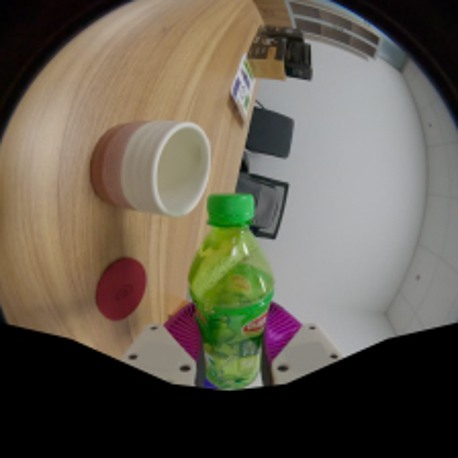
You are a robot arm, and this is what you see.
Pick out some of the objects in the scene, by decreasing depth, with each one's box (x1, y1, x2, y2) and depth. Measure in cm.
black office chair: [245, 106, 294, 159], 117.1 cm
black office chair: [237, 172, 288, 239], 105.8 cm
red round coaster: [96, 258, 147, 321], 17.7 cm
pink and white cup: [90, 121, 211, 217], 9.0 cm

